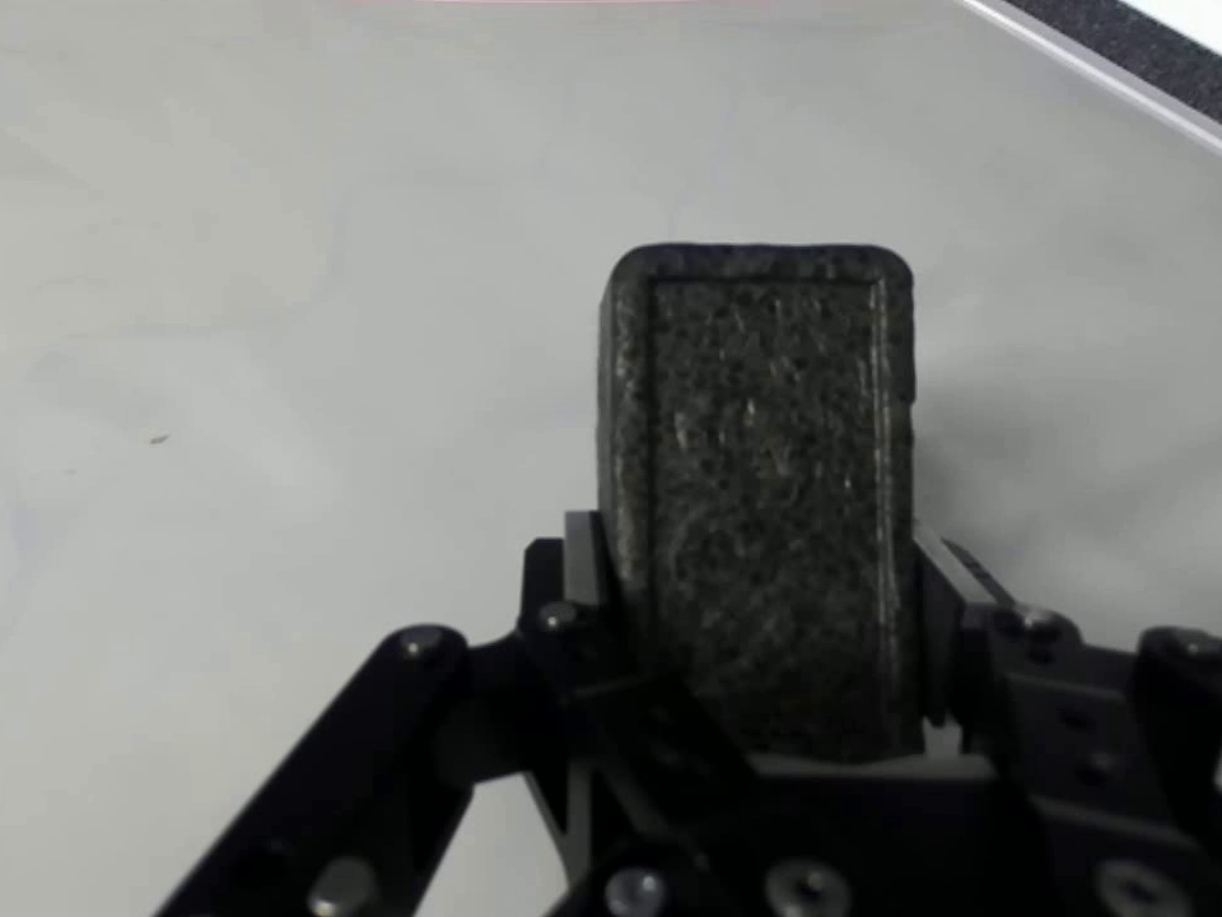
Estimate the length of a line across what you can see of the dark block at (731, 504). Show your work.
Physical size ≈ 4.9 cm
Edge pixels: (597, 507), (911, 500)
Apparent size = √((911 − 597)² + (507 − 500)²) = 314 px
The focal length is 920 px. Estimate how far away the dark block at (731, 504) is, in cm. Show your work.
Depth = focal length × physical size / apparent size = 920 × 4.9 / 314 = 14.4 cm
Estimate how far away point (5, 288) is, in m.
0.237
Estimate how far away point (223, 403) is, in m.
0.230
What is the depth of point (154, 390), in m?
0.228
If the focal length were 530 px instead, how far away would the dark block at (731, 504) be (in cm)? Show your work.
Depth = focal length × physical size / apparent size = 530 × 4.9 / 314 = 8.3 cm
